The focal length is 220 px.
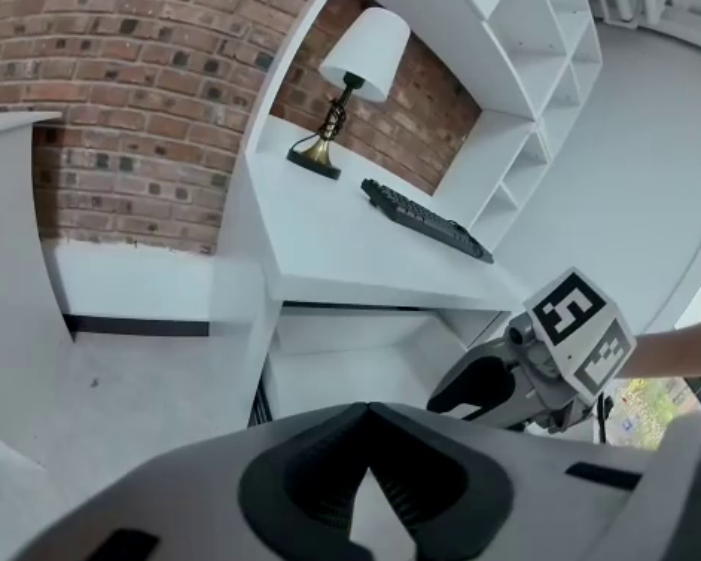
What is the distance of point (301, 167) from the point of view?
444 mm

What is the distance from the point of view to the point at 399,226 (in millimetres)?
345

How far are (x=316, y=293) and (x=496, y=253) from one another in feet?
4.00

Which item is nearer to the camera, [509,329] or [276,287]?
[276,287]

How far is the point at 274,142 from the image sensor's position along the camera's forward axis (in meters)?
0.52

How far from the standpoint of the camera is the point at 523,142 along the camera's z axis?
1.868 ft

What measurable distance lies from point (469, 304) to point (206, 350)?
3.165 ft

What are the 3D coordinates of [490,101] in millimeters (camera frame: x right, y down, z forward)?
(488, -654, 609)

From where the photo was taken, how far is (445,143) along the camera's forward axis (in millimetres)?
815

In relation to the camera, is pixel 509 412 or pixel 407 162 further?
pixel 407 162

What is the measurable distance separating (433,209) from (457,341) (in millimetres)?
631

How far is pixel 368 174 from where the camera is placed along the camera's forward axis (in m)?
0.68

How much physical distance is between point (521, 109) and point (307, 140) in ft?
2.29

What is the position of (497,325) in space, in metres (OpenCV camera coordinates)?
(0.265, 0.079, 0.353)

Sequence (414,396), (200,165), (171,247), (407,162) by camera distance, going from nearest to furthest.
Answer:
(414,396), (200,165), (171,247), (407,162)

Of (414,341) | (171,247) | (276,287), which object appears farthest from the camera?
(171,247)

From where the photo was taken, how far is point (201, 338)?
839 millimetres

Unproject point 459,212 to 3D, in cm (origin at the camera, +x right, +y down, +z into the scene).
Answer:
(39.4, -25.6, 75.8)

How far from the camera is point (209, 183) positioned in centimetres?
58.5

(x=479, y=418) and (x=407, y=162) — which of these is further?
(x=407, y=162)

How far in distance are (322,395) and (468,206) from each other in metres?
0.77

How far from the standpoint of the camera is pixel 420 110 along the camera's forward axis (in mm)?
689

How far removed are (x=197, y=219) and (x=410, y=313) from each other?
682mm
